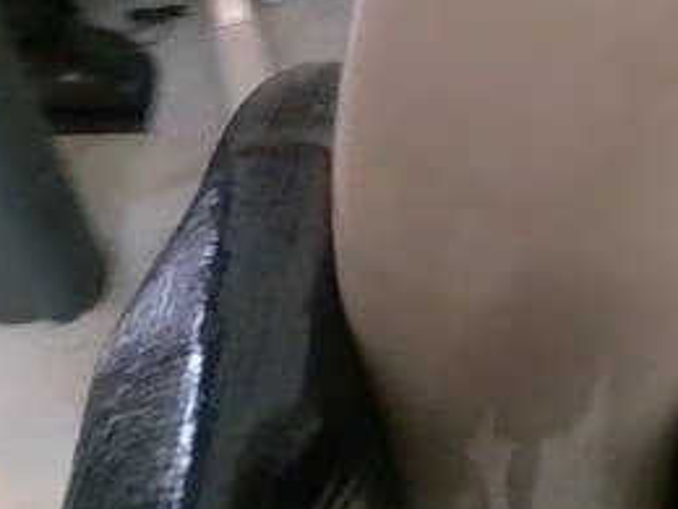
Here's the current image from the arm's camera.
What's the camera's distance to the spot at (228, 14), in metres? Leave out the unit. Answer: 1.065
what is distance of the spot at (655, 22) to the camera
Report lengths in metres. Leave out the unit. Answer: 0.066
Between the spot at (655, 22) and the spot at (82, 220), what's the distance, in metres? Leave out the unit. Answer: 0.912
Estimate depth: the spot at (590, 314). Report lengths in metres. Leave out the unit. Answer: 0.057
